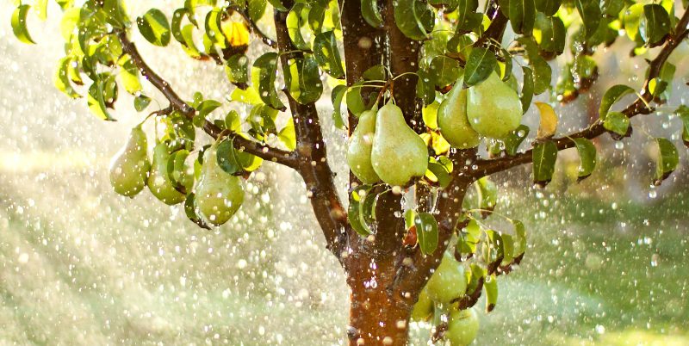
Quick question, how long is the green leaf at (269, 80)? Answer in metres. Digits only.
0.06
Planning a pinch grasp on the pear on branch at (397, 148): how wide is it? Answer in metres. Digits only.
0.06
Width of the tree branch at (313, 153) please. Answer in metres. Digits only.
0.03
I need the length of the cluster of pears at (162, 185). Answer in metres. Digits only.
0.17
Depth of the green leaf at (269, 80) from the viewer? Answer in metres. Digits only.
1.46
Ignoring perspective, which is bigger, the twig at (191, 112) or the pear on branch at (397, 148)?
twig
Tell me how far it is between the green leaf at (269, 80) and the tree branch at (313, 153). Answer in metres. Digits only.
0.11
